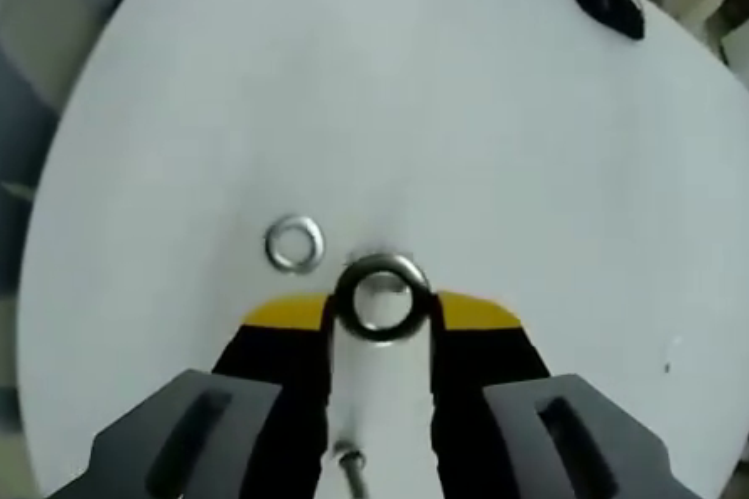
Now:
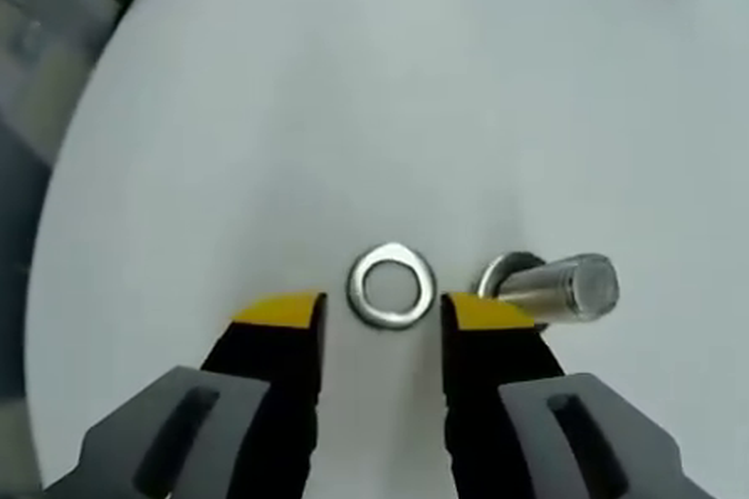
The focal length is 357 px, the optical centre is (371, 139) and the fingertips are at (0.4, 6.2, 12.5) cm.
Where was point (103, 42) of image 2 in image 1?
[107, 13]
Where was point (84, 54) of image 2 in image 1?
[88, 13]
